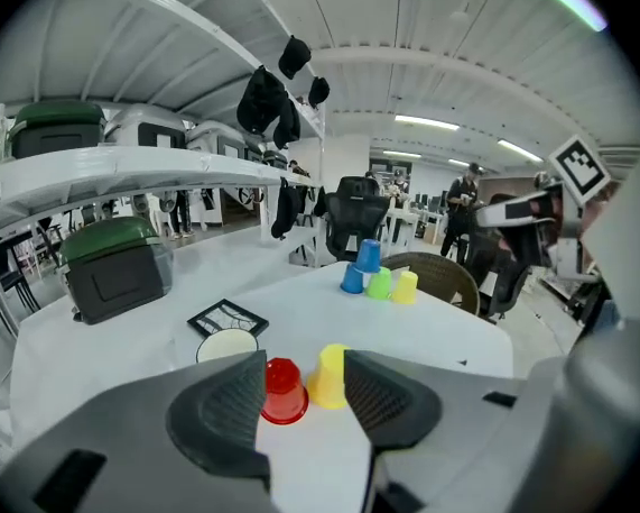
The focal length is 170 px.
> whats closer to the camera pixel 262,190 or the red cup at 281,391
Answer in a sentence.
The closer one is the red cup at 281,391.
> How far off is pixel 201,213 from whoever took this picture in meters? Answer in a sentence.
Pixel 201,213 sits about 2.90 meters away.
> How much is the distance from the red cup at 281,391 to pixel 415,387 in meters? Answer in a sentence.
It comes to 0.15 meters.
> Which is the more faraway one, pixel 163,220 or pixel 358,194? Tell me briefly.
Pixel 163,220, by depth.
> Tell me: pixel 396,369 or pixel 411,181, which is nearer the camera? Answer in a sentence.
Pixel 396,369 is nearer.
> Looking at this photo, what's the depth of pixel 415,387 in meters? Answer in a sentence.
It's 0.06 meters away.
> how far between pixel 163,220 and pixel 411,181
Report lengths in meters. Tell me briefly.
Best guess: 6.73 meters.
> How far are pixel 201,213 and pixel 262,190 from each other in meters? Tell me briefly.
Looks like 2.20 meters.
